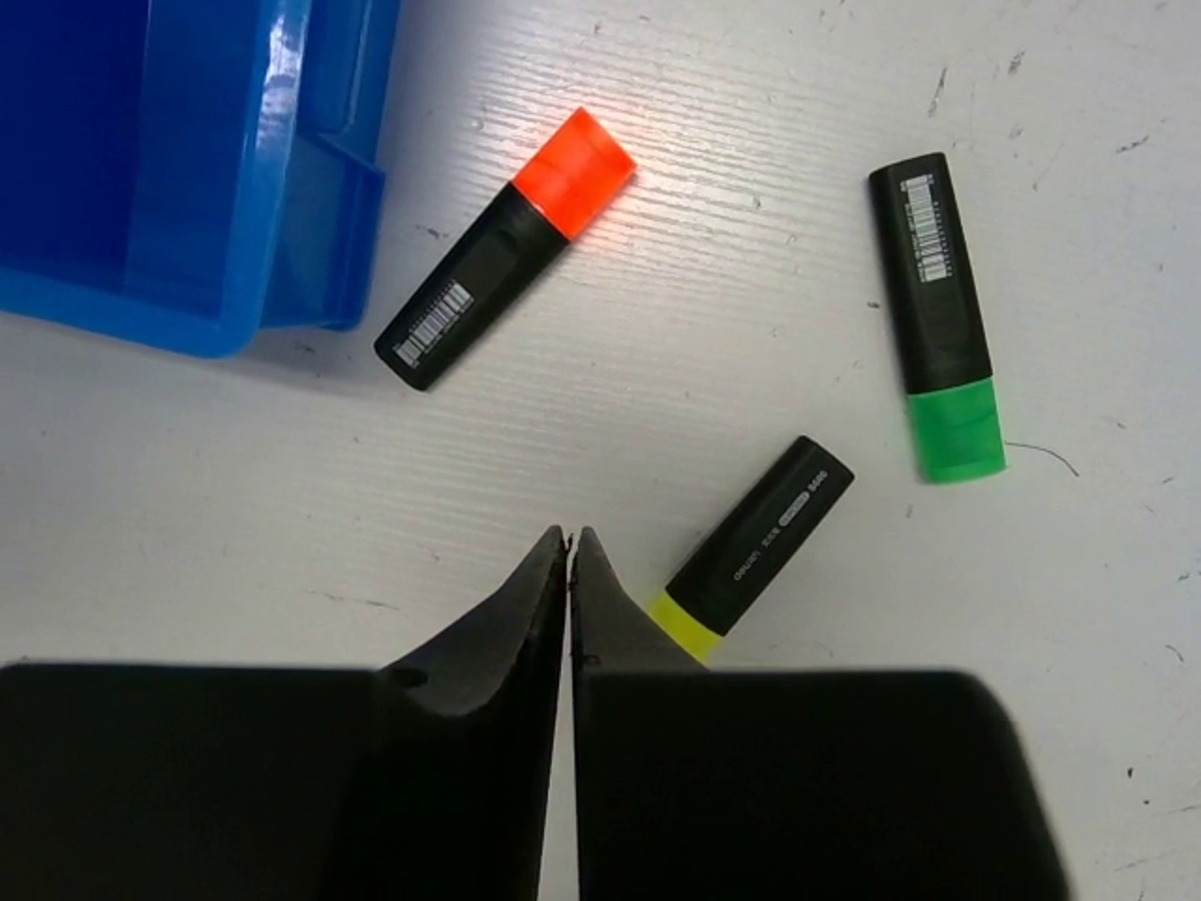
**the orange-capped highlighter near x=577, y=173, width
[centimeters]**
I'd estimate 2.5 centimeters.

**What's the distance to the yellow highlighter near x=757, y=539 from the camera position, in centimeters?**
It's about 25.0 centimeters away.

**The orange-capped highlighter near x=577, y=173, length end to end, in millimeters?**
Around 103 millimeters, longest side.

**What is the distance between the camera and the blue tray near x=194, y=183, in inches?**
The depth is 9.7 inches.

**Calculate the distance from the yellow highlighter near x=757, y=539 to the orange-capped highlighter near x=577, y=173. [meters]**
Straight line: 0.133 meters.

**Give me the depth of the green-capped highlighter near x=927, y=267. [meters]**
About 0.230 meters from the camera.

